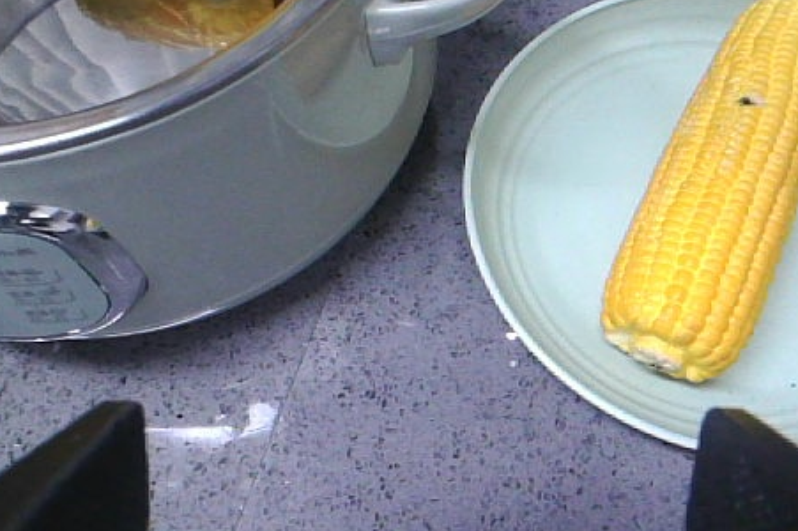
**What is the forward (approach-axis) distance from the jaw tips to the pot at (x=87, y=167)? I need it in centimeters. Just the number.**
11.4

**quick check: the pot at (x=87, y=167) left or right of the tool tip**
left

